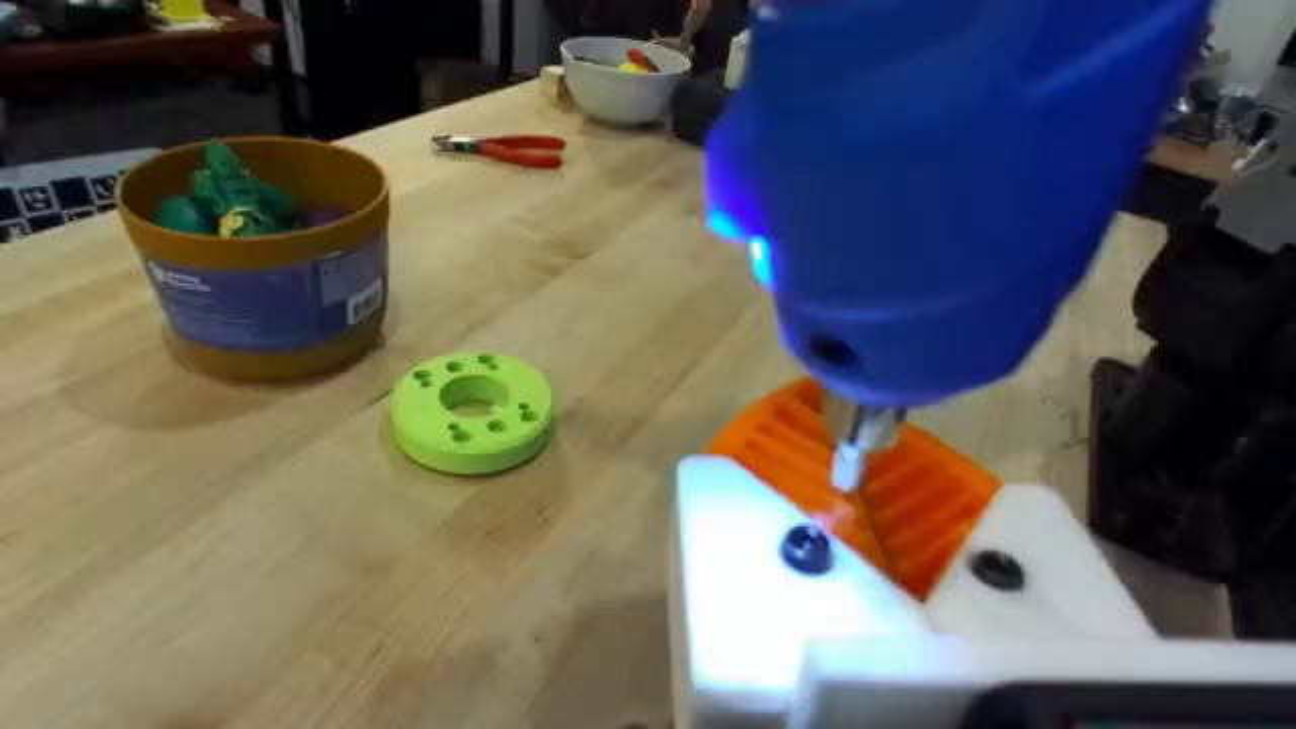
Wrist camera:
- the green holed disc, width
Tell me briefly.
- Width-wise, the green holed disc comes in at 8.7 centimeters.
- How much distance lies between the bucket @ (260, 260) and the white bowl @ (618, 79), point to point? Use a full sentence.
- The bucket and the white bowl sit about 53.4 centimeters from each other.
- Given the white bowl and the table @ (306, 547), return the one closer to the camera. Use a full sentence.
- Of the white bowl and the table, the camera is closer to the table.
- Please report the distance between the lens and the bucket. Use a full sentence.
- The photo places the bucket at a depth of 36.8 centimeters.
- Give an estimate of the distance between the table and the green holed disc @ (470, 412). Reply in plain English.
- Straight-line distance, the table to the green holed disc: 11.5 centimeters.
